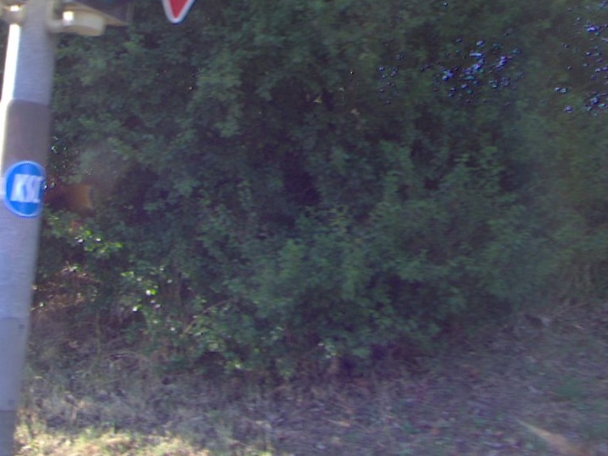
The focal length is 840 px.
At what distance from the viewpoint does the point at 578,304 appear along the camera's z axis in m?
6.70

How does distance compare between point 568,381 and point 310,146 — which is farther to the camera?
point 310,146

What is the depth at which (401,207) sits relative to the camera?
5.62 m

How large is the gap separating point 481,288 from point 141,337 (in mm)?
2473

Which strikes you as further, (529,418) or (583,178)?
(583,178)

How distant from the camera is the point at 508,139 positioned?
19.4 feet

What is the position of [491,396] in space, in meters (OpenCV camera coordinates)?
(1.12, 0.99, 5.20)

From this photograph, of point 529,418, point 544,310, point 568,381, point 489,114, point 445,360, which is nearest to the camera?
point 529,418

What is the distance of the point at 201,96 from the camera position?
17.3 feet

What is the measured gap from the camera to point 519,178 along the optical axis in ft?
22.7

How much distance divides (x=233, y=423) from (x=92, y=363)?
159 centimetres

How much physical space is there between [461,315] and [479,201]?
98 centimetres

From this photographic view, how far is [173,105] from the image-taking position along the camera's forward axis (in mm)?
5887

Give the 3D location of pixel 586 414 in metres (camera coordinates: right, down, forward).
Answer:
(1.58, 1.02, 4.91)

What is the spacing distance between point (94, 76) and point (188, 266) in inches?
53.2

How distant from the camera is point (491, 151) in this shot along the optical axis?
6183 millimetres

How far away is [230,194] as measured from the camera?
19.2ft

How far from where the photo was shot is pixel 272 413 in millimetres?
5190

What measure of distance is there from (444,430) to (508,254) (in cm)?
114

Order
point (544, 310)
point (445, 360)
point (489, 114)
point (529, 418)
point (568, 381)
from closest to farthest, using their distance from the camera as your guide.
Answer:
point (529, 418) → point (568, 381) → point (445, 360) → point (489, 114) → point (544, 310)

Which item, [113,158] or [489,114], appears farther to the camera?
[489,114]

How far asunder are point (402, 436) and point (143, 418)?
1657mm

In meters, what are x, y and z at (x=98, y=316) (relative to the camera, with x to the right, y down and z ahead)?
(-1.62, 0.66, 6.42)
